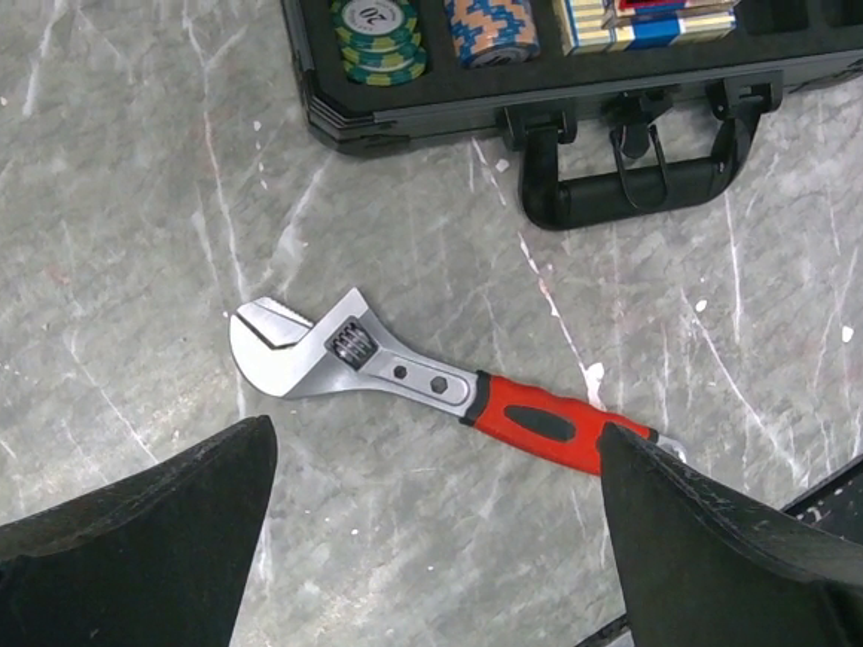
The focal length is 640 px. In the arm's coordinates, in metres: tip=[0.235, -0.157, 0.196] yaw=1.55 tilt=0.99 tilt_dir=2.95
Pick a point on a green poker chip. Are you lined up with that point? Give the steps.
Green poker chip: at (381, 78)
Spot straight below the gripper: (356, 422)
Error right in the picture ≈ 0.001 m
Error up in the picture ≈ 0.152 m
Picture right, in the arm's axes = (cos(yaw), sin(yaw)) = (cos(1.55), sin(1.55)) = (0.021, 1.000)
Picture up, in the arm's axes = (-sin(yaw), cos(yaw)) = (-1.000, 0.021)
Move = error right * picture right + error up * picture up = 0.001 * (0.021, 1.000) + 0.152 * (-1.000, 0.021) = (-0.152, 0.004) m
New position = tip + move = (0.235, -0.157) + (-0.152, 0.004) = (0.083, -0.153) m
Length of the move = sqrt((-0.152)^2 + 0.004^2) = 0.152 m
Lined up (within 0.02 m)? 0.152 >= 0.02, so no
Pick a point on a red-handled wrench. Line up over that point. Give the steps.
Red-handled wrench: at (302, 357)
Spot straight below the gripper: (356, 422)
Error right in the picture ≈ -0.028 m
Error up in the picture ≈ 0.030 m
Picture right, in the arm's axes = (cos(yaw), sin(yaw)) = (cos(1.55), sin(1.55)) = (0.021, 1.000)
Picture up, in the arm's axes = (-sin(yaw), cos(yaw)) = (-1.000, 0.021)
Move = error right * picture right + error up * picture up = -0.028 * (0.021, 1.000) + 0.030 * (-1.000, 0.021) = (-0.031, -0.027) m
New position = tip + move = (0.235, -0.157) + (-0.031, -0.027) = (0.204, -0.184) m
Length of the move = sqrt((-0.031)^2 + (-0.027)^2) = 0.041 m
Lined up before moving (within 0.02 m)? 0.041 >= 0.02, so no
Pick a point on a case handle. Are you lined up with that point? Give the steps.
Case handle: at (631, 192)
Spot straight below the gripper: (356, 422)
Error right in the picture ≈ 0.136 m
Error up in the picture ≈ 0.123 m
Picture right, in the arm's axes = (cos(yaw), sin(yaw)) = (cos(1.55), sin(1.55)) = (0.021, 1.000)
Picture up, in the arm's axes = (-sin(yaw), cos(yaw)) = (-1.000, 0.021)
Move = error right * picture right + error up * picture up = 0.136 * (0.021, 1.000) + 0.123 * (-1.000, 0.021) = (-0.120, 0.139) m
New position = tip + move = (0.235, -0.157) + (-0.120, 0.139) = (0.115, -0.018) m
Length of the move = sqrt((-0.120)^2 + 0.139^2) = 0.184 m
Lined up (within 0.02 m)? 0.184 >= 0.02, so no
